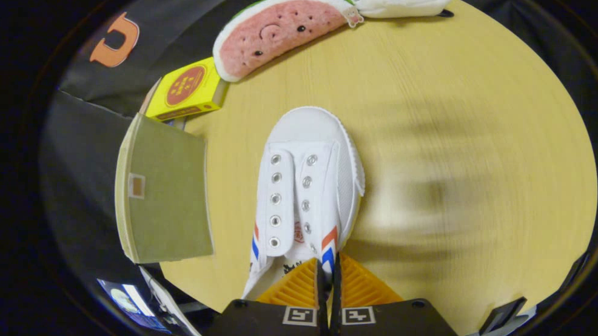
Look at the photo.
point (x=396, y=271) observed depth (inches) = 6.5
depth of point (x=221, y=57) (inches) = 11.2
measured distance point (x=266, y=83) to point (x=396, y=271) (inches) = 15.2
point (x=346, y=52) camera distance (inches) = 10.3
point (x=467, y=140) camera distance (inches) = 6.1
viewer distance to point (x=262, y=111) (inches) = 12.2
viewer distance to point (x=188, y=198) (inches) = 11.8
point (x=266, y=83) z distance from camera (inches) = 12.9
